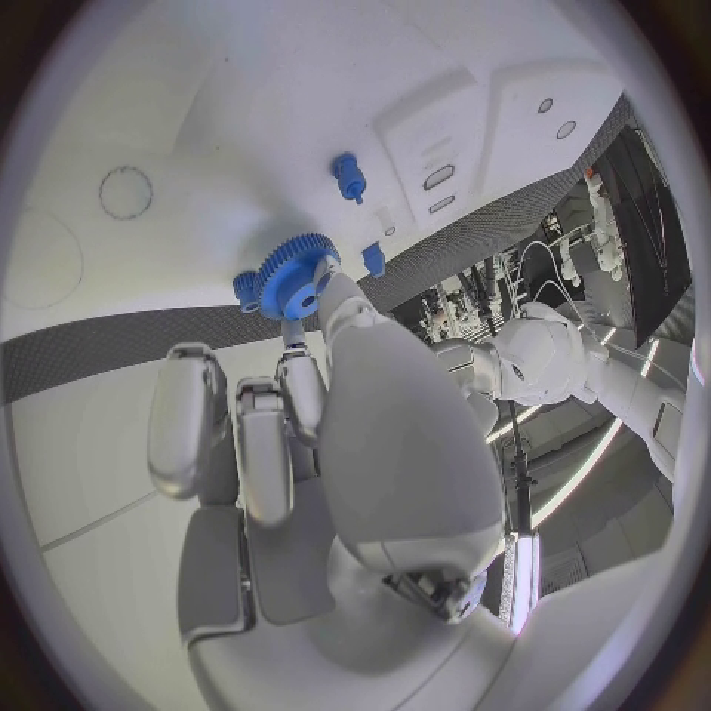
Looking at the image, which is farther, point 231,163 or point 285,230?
point 285,230

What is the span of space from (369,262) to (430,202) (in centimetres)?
7.4

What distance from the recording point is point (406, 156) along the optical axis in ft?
0.29

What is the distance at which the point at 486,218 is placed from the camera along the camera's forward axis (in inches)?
8.61

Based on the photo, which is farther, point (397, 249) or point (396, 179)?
point (397, 249)

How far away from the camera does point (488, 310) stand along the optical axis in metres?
0.60

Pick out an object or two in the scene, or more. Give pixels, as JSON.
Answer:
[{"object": "blue toothed plastic gear", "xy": [296, 276]}]

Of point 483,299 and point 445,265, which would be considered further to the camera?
point 483,299

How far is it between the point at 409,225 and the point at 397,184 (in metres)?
0.07

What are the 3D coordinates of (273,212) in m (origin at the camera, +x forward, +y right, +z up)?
(0.099, -0.043, 0.065)

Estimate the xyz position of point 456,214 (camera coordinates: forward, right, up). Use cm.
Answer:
(18.2, 11.8, 12.5)

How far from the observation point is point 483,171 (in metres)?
0.11

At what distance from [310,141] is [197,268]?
93 mm

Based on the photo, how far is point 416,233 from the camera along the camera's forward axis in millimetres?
201

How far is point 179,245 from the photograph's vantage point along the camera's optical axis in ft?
0.26

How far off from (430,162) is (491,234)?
0.30m

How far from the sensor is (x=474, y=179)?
0.12 m

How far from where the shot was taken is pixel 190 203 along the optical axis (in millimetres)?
64
